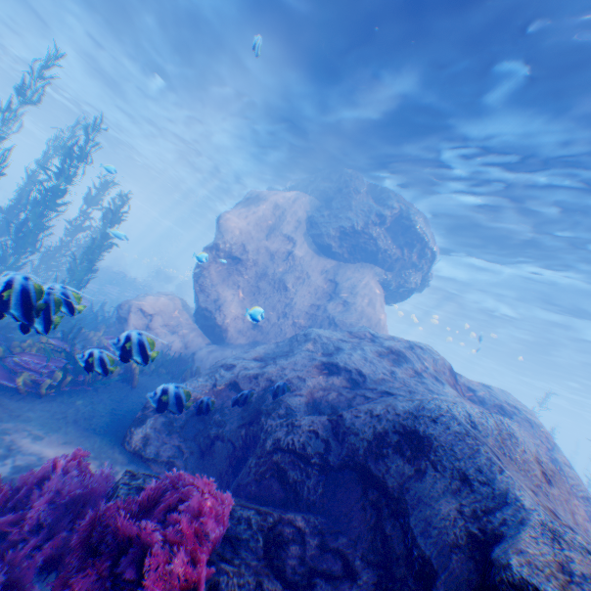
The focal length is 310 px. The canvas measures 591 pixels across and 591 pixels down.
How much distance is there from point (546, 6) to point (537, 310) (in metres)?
19.2

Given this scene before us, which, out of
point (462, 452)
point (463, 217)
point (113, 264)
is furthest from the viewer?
point (113, 264)

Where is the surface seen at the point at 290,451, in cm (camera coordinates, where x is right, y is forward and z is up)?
(-8, 481, -239)

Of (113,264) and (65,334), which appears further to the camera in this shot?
(113,264)

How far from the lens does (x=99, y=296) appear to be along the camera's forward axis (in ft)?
66.5

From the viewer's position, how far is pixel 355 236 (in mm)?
14444

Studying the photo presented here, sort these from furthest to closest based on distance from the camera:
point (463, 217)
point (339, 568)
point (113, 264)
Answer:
1. point (113, 264)
2. point (463, 217)
3. point (339, 568)

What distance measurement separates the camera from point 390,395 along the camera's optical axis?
20.2ft

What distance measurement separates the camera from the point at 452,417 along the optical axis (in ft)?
13.7

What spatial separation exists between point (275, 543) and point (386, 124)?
42.7 ft

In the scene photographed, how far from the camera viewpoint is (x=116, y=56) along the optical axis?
1595cm

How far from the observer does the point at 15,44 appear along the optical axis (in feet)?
65.7

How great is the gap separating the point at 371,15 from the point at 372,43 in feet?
2.53

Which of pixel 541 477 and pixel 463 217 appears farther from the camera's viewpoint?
pixel 463 217

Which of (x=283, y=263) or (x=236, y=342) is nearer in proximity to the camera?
(x=236, y=342)

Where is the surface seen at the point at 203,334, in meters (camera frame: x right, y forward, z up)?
(-3.52, 11.93, -1.47)

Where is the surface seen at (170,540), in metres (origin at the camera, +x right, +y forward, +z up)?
(-1.05, 2.65, -2.07)

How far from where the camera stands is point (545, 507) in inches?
127

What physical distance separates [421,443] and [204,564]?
2.81 metres

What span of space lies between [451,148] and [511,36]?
4.11 meters

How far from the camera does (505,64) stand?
810 cm

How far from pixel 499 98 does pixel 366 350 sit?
8193 mm

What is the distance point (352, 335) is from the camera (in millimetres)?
10051
